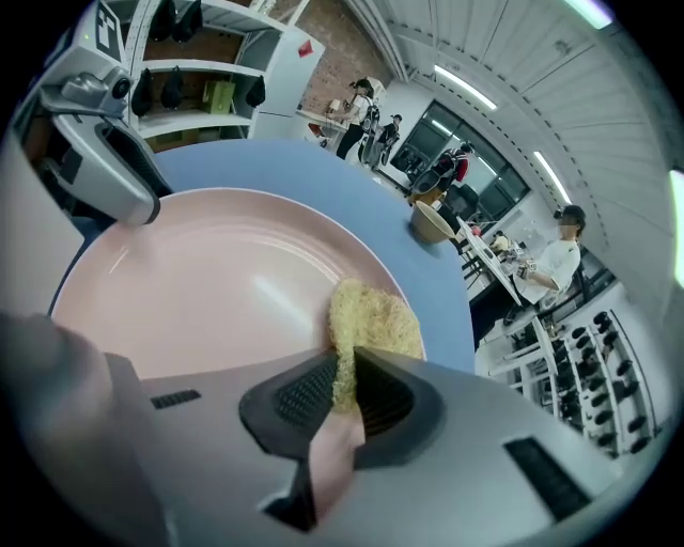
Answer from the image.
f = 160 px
Prompt: Where along the depth axis is the yellow sponge at (368, 319), counting from the camera in inches? Number only.
Response: 4.6

Prompt: What's the z-distance of the spot at pixel (302, 283) from the camera in inches? Number only.
Response: 5.3

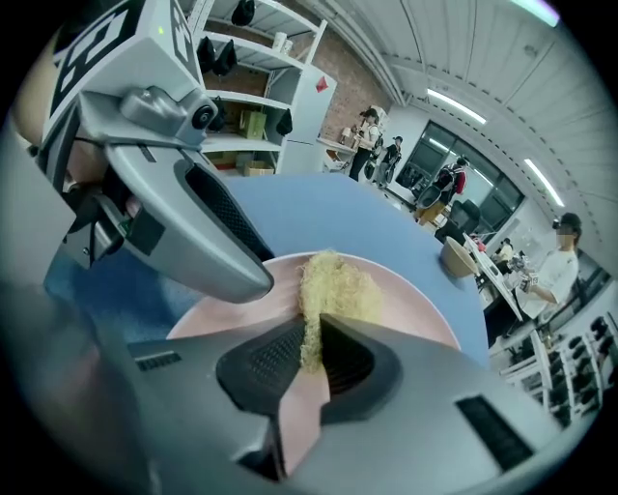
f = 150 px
Prompt: Where along the depth axis is the spot at pixel (309, 351), counting from the camera in inches? Number only.
Response: 3.7

Prompt: What's the z-distance of the sponge at (336, 285) from the camera in inches? Number only.
Response: 4.6

